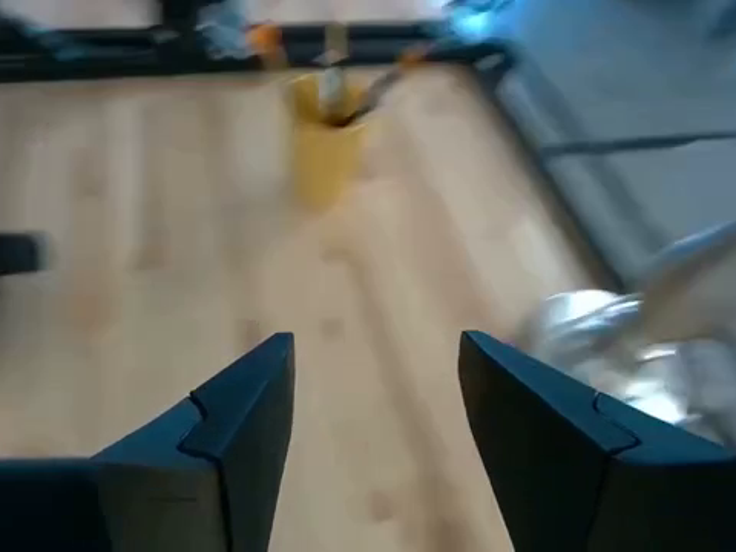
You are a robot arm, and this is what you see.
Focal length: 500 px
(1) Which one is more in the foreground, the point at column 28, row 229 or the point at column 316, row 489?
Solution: point at column 316, row 489
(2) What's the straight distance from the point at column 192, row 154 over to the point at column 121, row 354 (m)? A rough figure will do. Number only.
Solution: 0.23
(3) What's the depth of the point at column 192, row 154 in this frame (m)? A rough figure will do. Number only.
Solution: 0.51
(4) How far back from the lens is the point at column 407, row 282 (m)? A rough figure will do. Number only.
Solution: 0.46
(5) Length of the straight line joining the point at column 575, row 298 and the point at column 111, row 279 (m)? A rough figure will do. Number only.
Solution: 0.40
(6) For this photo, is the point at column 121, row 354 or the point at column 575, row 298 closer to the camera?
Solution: point at column 121, row 354
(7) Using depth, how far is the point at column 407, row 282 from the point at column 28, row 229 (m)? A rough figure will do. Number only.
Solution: 0.34
